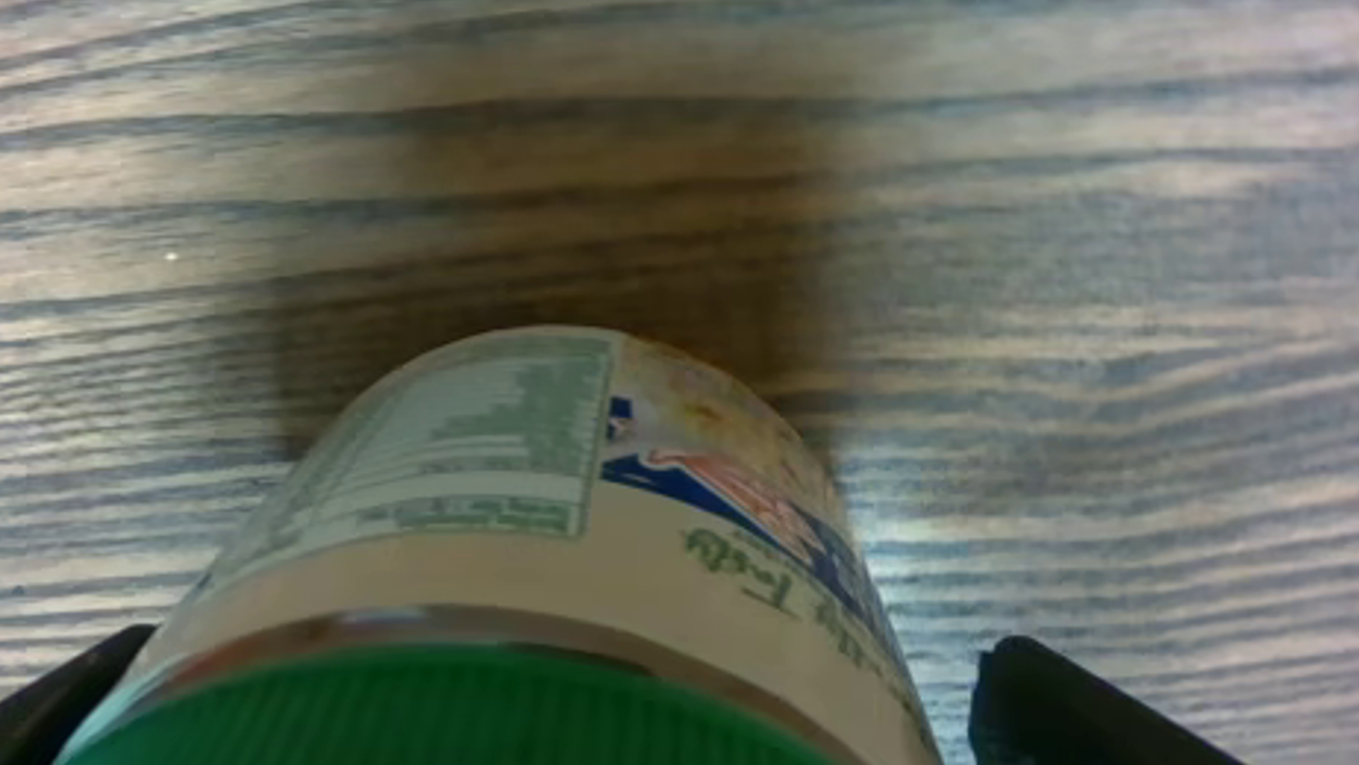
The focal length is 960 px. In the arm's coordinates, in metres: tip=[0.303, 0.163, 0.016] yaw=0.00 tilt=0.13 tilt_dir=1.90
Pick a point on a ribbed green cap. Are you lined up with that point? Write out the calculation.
Ribbed green cap: pixel (457, 751)
Where the gripper would land: (591, 556)
Offset right in the picture ≈ -0.005 m
Offset up in the picture ≈ 0.023 m (measured in the arm's xy plane; from this camera angle, the point appears below the landing spot)
Picture right, in the arm's axes = (cos(yaw), sin(yaw)) = (cos(0.00), sin(0.00)) = (1.000, 0.000)
Picture up, in the arm's axes = (-sin(yaw), cos(yaw)) = (0.000, 1.000)
Move = offset right * picture right + offset up * picture up = -0.005 * (1.000, 0.000) + 0.023 * (0.000, 1.000) = (-0.005, 0.023) m
Goal = tip + move = (0.303, 0.163) + (-0.005, 0.023) = (0.298, 0.186) m
Length of the move = sqrt((-0.005)^2 + 0.023^2) = 0.024 m
Lined up (within 0.02 m)? 0.024 >= 0.02, so no
